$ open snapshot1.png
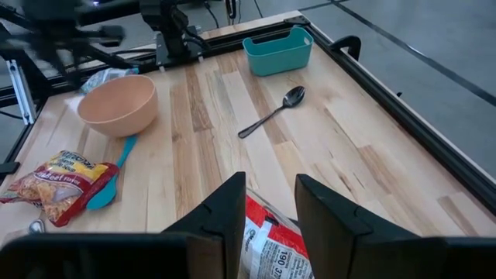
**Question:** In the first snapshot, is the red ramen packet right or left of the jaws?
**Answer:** Left

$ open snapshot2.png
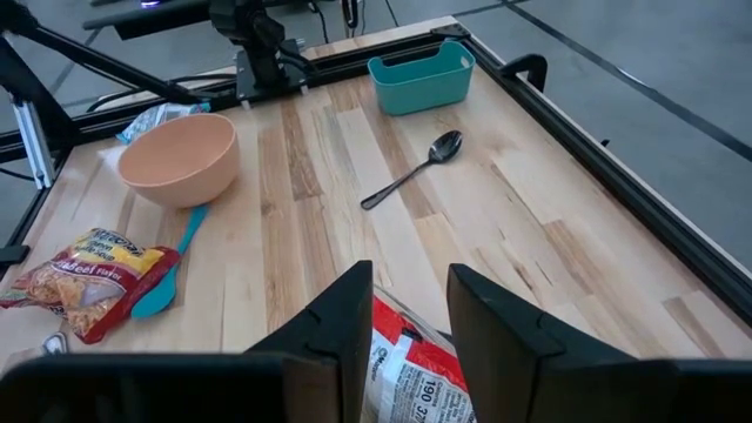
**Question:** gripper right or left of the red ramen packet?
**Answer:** Right

